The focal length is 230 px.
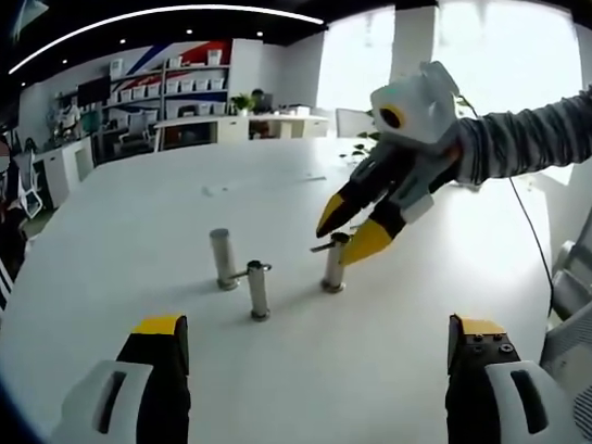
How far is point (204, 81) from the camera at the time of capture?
13.214 feet

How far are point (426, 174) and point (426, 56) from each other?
9.252ft

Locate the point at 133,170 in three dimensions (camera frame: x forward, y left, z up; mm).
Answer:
(609, 542, 163)

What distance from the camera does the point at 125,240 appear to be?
11.48 inches

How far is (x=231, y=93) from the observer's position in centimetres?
449.1

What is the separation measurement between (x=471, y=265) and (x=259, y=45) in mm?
5949

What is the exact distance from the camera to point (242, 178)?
55.2 centimetres

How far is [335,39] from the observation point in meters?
3.243

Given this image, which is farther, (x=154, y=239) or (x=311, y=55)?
(x=311, y=55)

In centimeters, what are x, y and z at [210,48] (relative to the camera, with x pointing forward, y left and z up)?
(390.4, 206.3, 394.8)

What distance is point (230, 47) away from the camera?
160.25 inches

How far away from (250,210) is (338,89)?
3.959 metres

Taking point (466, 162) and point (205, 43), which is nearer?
point (466, 162)

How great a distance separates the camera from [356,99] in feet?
10.543

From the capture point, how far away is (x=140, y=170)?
60.4cm

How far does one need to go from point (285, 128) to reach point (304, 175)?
319.8cm

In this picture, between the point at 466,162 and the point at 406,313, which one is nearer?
the point at 466,162

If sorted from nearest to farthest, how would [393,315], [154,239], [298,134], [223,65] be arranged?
[393,315] → [154,239] → [298,134] → [223,65]

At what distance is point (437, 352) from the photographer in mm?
164

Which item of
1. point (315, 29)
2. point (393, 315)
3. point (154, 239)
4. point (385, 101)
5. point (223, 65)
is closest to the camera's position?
point (385, 101)

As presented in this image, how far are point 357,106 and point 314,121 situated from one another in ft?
2.493

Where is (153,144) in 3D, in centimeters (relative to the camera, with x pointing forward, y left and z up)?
(363.8, 276.2, 144.9)

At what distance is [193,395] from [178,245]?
0.701ft
